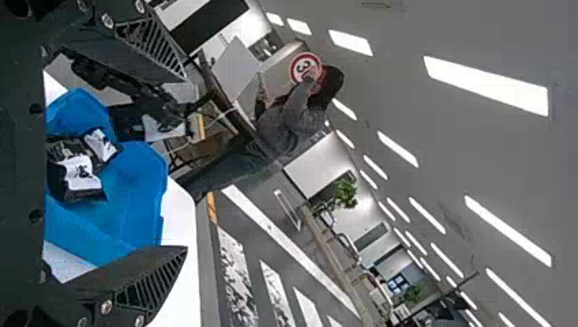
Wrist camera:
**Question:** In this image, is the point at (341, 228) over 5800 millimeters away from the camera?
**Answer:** yep

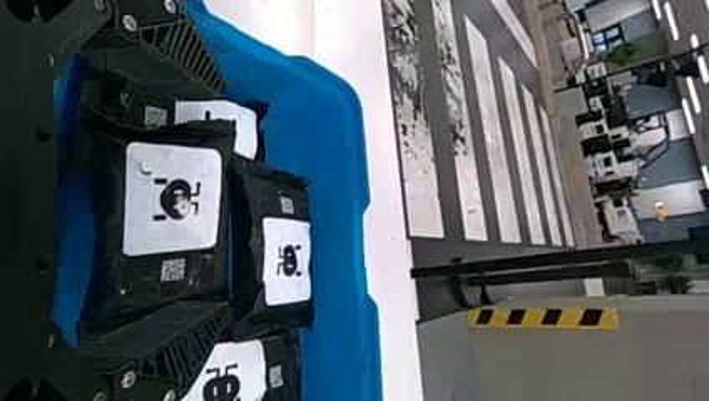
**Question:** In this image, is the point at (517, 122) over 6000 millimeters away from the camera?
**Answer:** nope

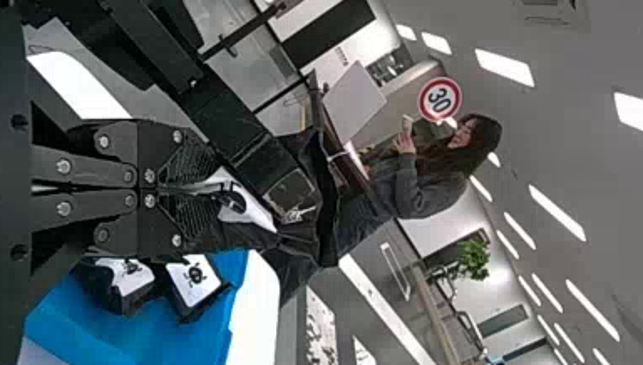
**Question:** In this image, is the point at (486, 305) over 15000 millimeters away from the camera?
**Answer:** nope

